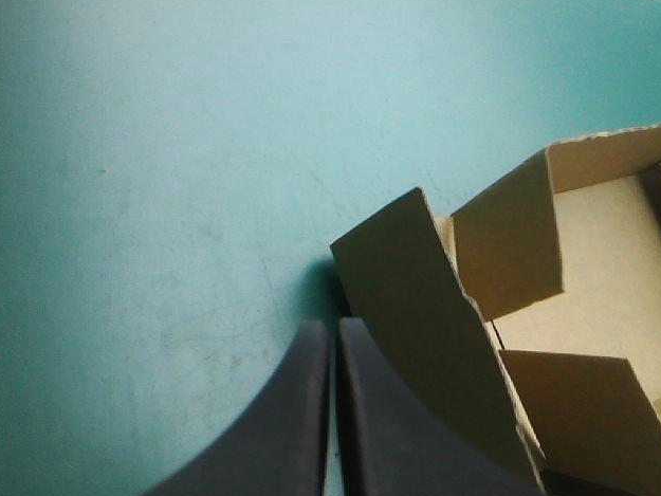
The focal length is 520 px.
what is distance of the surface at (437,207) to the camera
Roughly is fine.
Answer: 42 cm.
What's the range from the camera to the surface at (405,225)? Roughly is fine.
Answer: 28 cm.
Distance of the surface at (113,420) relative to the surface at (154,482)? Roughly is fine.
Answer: 4 cm.
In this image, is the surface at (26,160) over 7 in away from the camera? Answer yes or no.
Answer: Yes.
